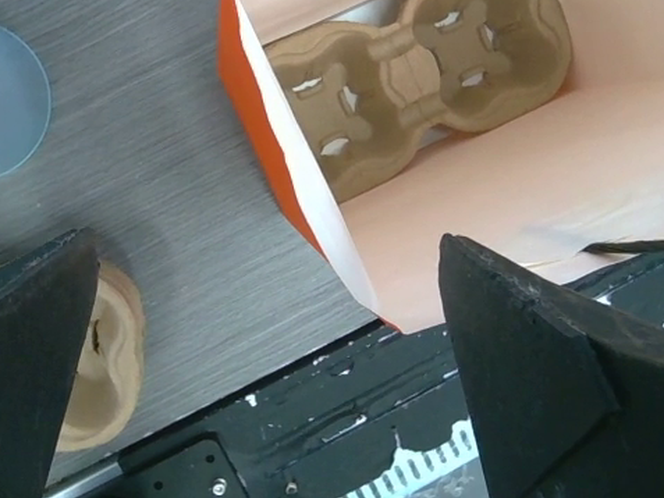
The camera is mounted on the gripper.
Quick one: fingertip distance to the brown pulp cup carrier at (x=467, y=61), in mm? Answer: 322 millimeters.
